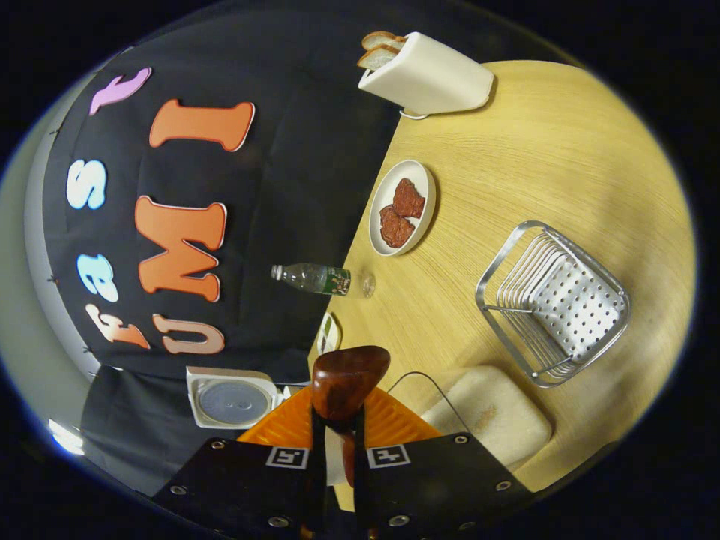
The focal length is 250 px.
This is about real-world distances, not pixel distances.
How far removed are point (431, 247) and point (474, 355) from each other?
20.0 cm

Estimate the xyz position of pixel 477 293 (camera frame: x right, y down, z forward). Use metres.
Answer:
(0.143, 0.031, 0.269)

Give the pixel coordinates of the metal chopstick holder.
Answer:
(550, 304)

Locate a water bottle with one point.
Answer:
(322, 279)

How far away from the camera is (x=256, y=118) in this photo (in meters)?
0.453

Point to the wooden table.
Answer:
(550, 165)

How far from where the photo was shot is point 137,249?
1.704 ft

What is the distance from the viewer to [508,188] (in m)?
0.234

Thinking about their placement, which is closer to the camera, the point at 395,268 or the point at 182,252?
the point at 395,268

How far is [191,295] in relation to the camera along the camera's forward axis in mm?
682

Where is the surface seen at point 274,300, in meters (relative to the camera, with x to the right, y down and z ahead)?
(-0.295, 0.120, 0.801)

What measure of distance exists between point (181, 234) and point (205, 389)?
1.614 feet

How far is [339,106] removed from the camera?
49.2 centimetres

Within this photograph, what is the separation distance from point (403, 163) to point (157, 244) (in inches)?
28.29

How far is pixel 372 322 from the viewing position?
0.531 meters

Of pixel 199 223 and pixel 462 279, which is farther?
pixel 199 223

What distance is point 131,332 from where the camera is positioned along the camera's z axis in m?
0.678

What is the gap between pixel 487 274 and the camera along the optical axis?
0.260 meters

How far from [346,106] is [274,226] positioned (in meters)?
0.438

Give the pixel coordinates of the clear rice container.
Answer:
(487, 416)

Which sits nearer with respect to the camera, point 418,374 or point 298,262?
point 418,374
